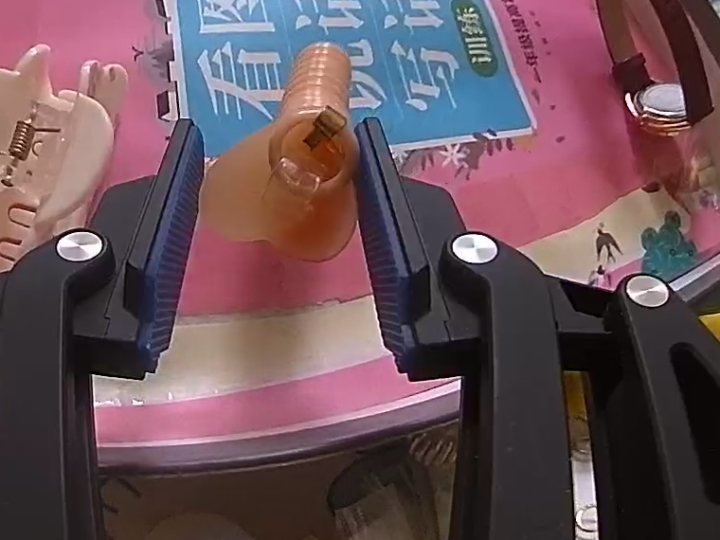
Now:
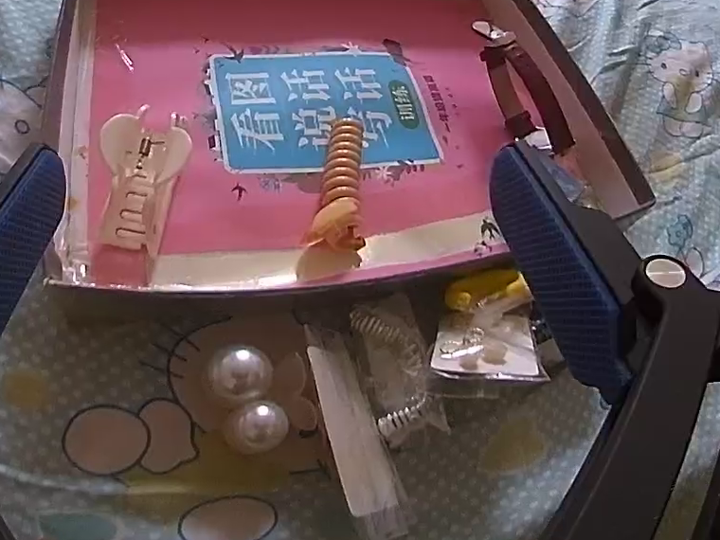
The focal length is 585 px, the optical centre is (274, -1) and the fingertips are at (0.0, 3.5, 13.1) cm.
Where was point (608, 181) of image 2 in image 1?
out of view
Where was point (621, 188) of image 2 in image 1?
out of view
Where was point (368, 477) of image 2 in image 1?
out of view
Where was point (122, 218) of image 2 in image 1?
out of view
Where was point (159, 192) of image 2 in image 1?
[59, 207]
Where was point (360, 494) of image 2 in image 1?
out of view
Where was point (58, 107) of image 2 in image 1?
out of view
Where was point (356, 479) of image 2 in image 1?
out of view
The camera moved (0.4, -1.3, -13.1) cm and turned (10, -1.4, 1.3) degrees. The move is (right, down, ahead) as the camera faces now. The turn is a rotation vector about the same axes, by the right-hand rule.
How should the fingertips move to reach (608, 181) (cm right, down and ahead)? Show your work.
Match in image 1: out of view, so can't triangulate
Depth by eye ≈ 29.0 cm
Right of the camera ≈ 19.6 cm
Down from the camera ≈ 10.7 cm
From the fingertips = (right, down, depth) − fingertips = (19.6, 10.7, 29.0) − (0.0, 3.5, 13.1) = (19.6, 7.2, 15.9) cm
Between the fingers? no
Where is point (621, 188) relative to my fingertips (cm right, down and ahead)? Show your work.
Match in image 1: out of view, so can't triangulate
Depth by eye ≈ 27.9 cm
Right of the camera ≈ 19.8 cm
Down from the camera ≈ 10.8 cm
From the fingertips = (right, down, depth) − fingertips = (19.8, 10.8, 27.9) − (0.0, 3.5, 13.1) = (19.8, 7.3, 14.8) cm
Between the fingers? no
